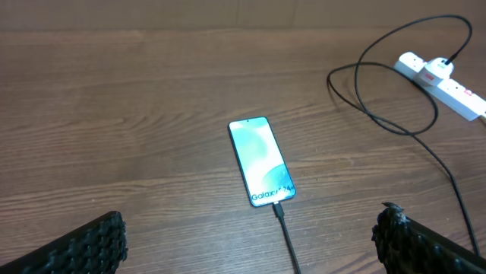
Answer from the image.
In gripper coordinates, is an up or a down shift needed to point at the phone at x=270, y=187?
down
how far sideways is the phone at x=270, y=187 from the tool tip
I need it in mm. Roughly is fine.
right by 43 mm
